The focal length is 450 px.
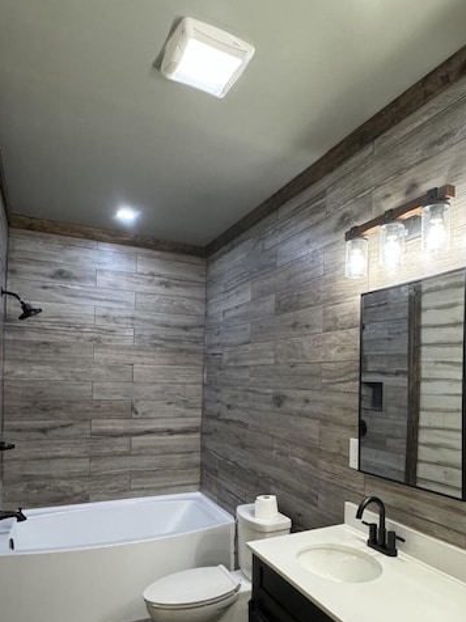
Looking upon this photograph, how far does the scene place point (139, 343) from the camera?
154 inches

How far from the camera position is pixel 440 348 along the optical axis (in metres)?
1.57

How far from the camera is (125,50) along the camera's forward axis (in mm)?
1866

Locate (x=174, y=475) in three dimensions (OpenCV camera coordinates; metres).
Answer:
(-0.49, 1.45, 3.80)

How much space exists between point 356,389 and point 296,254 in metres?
0.96

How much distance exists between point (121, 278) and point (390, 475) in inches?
112

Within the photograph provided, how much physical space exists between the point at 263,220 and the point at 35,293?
1850mm

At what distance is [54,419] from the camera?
3572mm

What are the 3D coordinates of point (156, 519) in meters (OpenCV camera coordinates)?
(-0.62, 1.73, 3.56)

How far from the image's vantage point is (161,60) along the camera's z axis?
190cm

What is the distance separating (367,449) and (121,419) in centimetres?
243

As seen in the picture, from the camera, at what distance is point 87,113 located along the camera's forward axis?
7.52 feet

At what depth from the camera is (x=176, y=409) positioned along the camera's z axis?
391cm

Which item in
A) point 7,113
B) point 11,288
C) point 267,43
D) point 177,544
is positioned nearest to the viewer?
point 267,43

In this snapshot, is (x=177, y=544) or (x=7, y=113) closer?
(x=7, y=113)

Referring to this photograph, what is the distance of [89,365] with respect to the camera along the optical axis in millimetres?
3731

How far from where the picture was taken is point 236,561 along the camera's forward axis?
8.60ft

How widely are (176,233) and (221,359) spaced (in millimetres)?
1104

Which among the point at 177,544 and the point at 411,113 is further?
the point at 177,544

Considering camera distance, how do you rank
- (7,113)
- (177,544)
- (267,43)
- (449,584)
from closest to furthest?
(449,584), (267,43), (7,113), (177,544)

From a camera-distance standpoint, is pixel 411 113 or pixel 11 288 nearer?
pixel 411 113

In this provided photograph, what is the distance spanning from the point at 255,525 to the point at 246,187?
2.01m

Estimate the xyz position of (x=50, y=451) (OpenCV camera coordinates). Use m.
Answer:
(-1.39, 1.11, 3.51)
